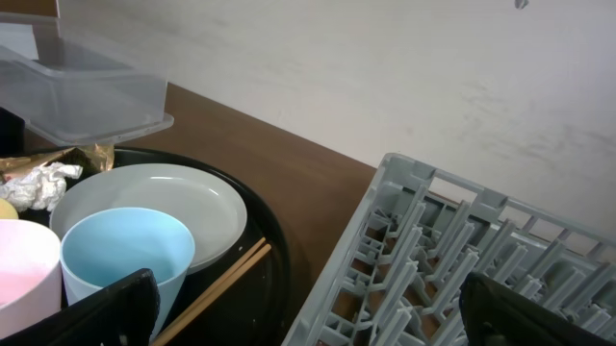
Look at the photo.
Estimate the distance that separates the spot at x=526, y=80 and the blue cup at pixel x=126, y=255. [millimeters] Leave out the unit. 594
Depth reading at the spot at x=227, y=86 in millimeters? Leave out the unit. 719
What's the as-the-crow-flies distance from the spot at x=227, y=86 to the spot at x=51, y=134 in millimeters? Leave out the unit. 366
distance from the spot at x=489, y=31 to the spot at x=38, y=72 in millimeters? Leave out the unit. 639
